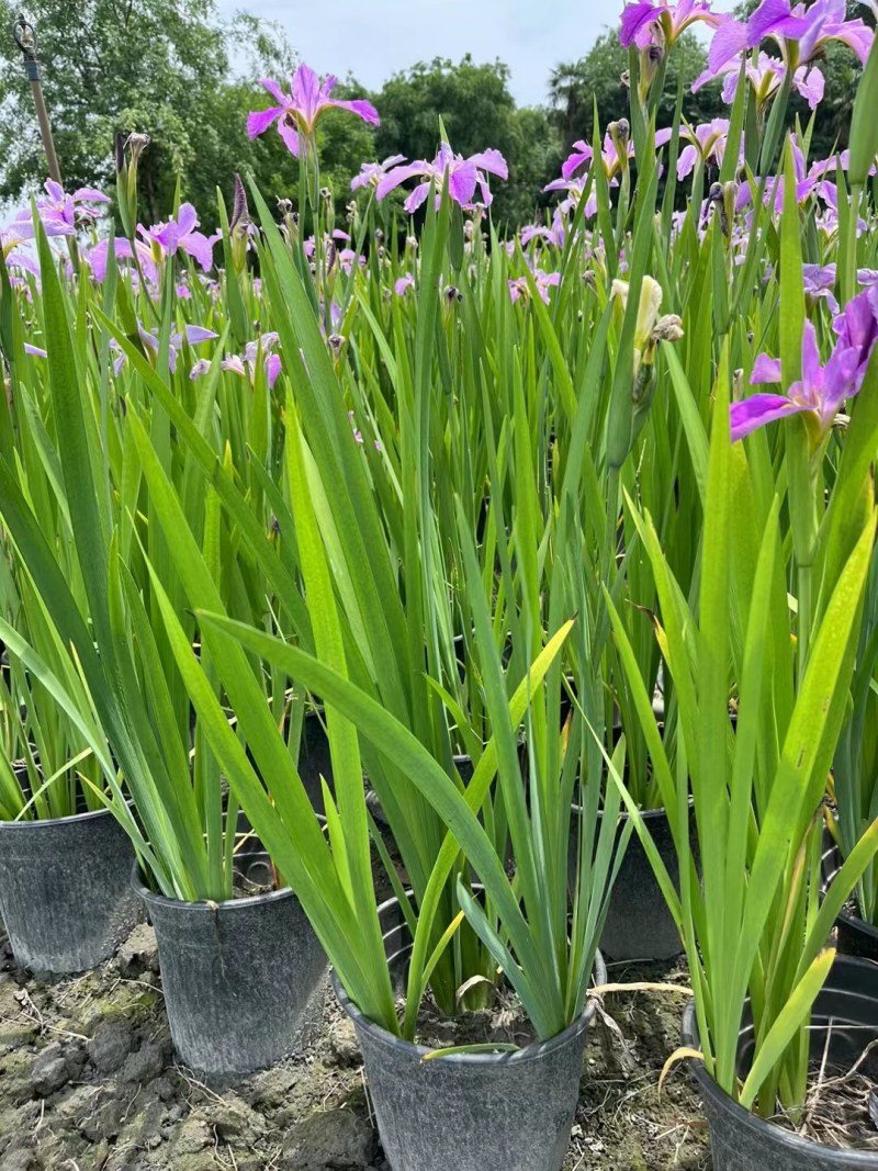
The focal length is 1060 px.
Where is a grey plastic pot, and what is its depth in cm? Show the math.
Position in the image: (237, 978)
Edges: (136, 873), (279, 1060)
Apparent span = √((279 - 136)² + (1060 - 873)²) = 235 px
Physical span ≈ 23.2 cm
Distance = focal length × physical span / apparent span = 1060 × 23.2 / 235 = 104.6 cm
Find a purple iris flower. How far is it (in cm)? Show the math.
Position in the image: (303, 108)
Edges: (247, 119), (370, 102)
Apparent span = √((370 - 247)² + (119 - 102)²) = 124 px
Physical span ≈ 13.9 cm
Distance = focal length × physical span / apparent span = 1060 × 13.9 / 124 = 118.8 cm
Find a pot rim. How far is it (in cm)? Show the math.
Position in the image: (474, 1058)
Edges: (355, 1025), (584, 1029)
Apparent span = √((584 - 355)² + (1029 - 1025)²) = 229 px
Physical span ≈ 18.2 cm
Distance = focal length × physical span / apparent span = 1060 × 18.2 / 229 = 84.2 cm
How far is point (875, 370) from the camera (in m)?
0.68
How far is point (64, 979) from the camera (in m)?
1.22
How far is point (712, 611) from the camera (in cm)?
70.1
